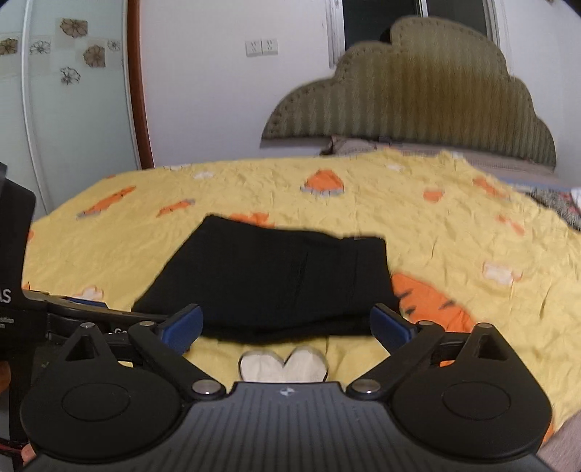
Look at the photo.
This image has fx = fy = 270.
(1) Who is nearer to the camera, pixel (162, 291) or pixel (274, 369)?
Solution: Pixel (274, 369).
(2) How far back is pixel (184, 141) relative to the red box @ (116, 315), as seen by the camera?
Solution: I don't see a red box.
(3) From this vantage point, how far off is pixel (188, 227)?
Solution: 44.3 cm.
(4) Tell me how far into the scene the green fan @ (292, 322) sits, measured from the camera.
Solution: I can't see the green fan here.
